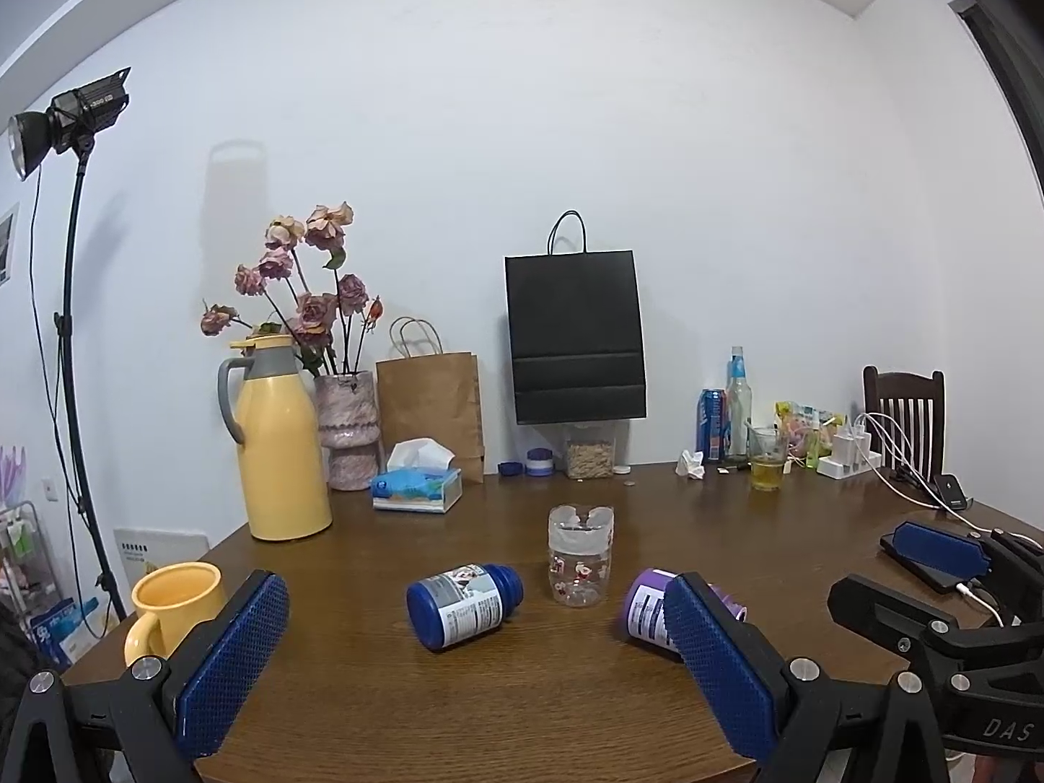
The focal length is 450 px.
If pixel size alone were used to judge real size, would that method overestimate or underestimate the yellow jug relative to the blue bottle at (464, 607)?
underestimate
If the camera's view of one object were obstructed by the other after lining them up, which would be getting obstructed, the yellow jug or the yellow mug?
the yellow jug
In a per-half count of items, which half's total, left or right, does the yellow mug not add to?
right
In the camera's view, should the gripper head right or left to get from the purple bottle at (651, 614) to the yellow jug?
left
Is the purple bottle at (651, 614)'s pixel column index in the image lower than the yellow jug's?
no
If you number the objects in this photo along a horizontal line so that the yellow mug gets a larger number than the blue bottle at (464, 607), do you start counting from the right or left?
right
